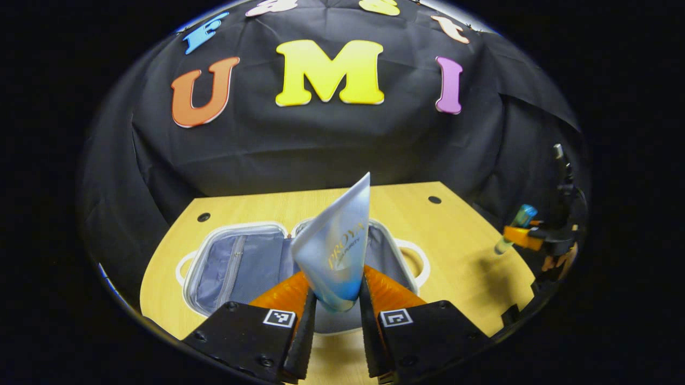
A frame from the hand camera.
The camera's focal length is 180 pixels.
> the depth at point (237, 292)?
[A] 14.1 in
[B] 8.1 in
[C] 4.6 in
B
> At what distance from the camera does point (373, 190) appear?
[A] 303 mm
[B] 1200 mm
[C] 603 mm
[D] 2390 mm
C
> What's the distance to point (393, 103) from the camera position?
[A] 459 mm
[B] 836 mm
A
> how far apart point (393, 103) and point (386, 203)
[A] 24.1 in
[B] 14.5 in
B
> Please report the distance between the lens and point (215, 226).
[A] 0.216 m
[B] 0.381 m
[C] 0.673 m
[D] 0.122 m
B
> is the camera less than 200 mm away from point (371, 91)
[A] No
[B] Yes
A
